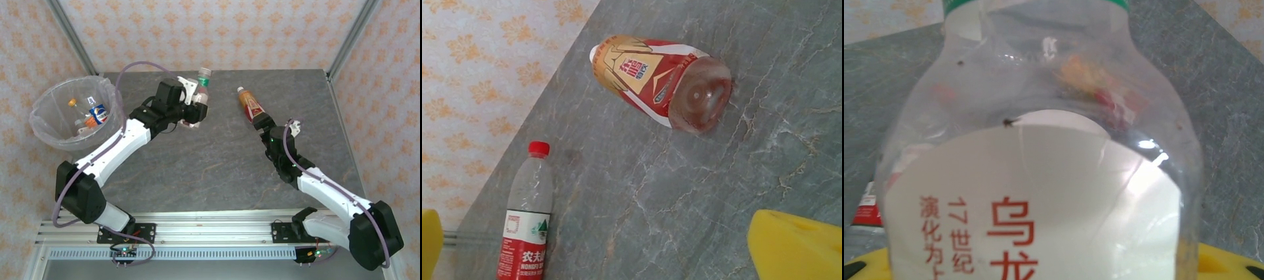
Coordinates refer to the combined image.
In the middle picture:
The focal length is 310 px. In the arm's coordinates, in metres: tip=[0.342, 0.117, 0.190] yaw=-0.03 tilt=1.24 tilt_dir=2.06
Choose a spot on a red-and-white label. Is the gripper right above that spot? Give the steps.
Red-and-white label: pixel (524, 229)
Spot straight below the gripper: (839, 250)
Offset right in the picture: about -0.327 m
Offset up in the picture: about 0.043 m
Picture right, in the arm's axes = (cos(yaw), sin(yaw)) = (cos(-0.03), sin(-0.03)) = (1.000, -0.030)
Picture up, in the arm's axes = (-sin(yaw), cos(yaw)) = (0.030, 1.000)
Move = offset right * picture right + offset up * picture up = -0.327 * (1.000, -0.030) + 0.043 * (0.030, 1.000) = (-0.326, 0.053) m
Goal = tip + move = (0.342, 0.117) + (-0.326, 0.053) = (0.016, 0.170) m
Length of the move = sqrt((-0.326)^2 + 0.053^2) = 0.330 m
Lined up (within 0.02 m)? 0.330 >= 0.02, so no
